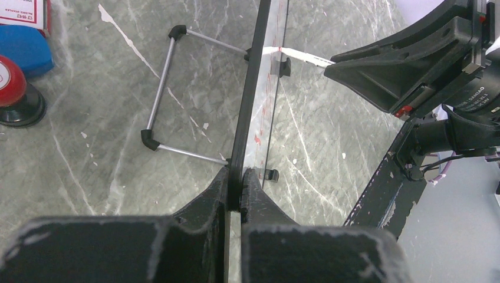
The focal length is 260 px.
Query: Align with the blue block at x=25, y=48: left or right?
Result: left
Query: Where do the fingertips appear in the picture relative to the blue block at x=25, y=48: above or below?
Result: below
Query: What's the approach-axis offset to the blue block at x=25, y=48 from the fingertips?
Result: 121mm
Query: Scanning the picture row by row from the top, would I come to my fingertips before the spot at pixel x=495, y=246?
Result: yes
